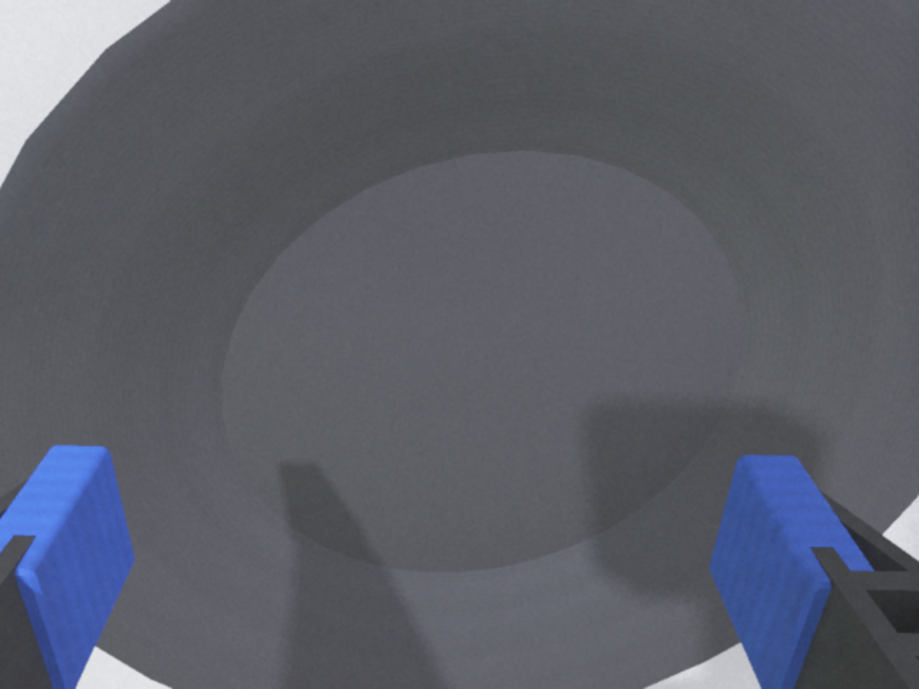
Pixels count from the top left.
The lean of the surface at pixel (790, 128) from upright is 63 degrees.
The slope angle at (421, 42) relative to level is 27 degrees.
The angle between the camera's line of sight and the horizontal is 53 degrees.
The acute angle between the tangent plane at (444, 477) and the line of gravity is 90 degrees.
